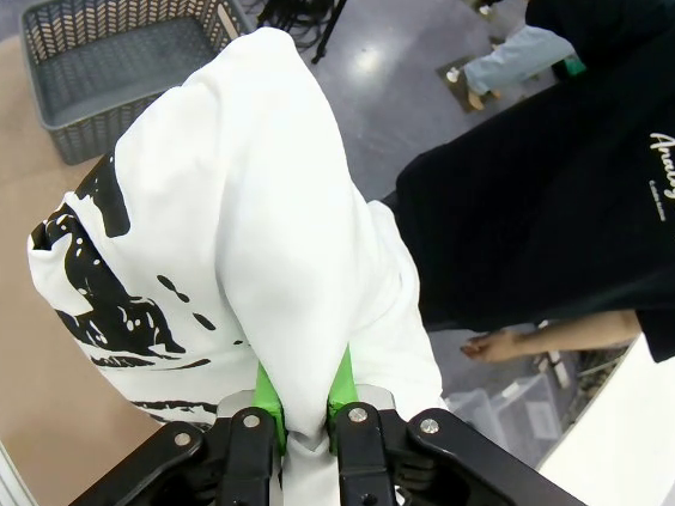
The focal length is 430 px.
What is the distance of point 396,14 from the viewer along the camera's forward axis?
6.993 feet

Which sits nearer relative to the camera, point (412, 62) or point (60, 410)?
point (60, 410)

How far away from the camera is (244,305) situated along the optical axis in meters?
0.12

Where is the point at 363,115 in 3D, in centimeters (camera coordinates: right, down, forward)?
(11.5, -60.6, 185.5)

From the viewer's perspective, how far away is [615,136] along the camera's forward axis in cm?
43.3

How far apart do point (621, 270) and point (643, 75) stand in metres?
0.24

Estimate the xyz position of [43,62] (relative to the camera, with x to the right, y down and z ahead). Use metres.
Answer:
(-0.454, -0.297, 0.520)

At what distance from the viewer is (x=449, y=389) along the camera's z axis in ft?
5.58

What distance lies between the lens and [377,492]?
8.1cm

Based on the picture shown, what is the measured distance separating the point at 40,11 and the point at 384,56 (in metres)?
1.81

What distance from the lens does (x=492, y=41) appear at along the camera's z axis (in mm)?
2443

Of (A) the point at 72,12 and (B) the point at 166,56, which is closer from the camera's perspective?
(A) the point at 72,12

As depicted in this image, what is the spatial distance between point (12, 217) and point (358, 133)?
4.985ft

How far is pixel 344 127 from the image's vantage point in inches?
70.63

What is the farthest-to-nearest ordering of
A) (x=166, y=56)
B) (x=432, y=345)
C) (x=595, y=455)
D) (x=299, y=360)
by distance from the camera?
(x=432, y=345)
(x=595, y=455)
(x=166, y=56)
(x=299, y=360)

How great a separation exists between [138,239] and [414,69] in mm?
2209

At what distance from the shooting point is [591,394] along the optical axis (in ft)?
7.00

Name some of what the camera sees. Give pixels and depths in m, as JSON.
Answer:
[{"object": "white T-shirt", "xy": [244, 220], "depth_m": 0.112}, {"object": "black T-shirt", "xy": [567, 195], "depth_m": 0.504}]
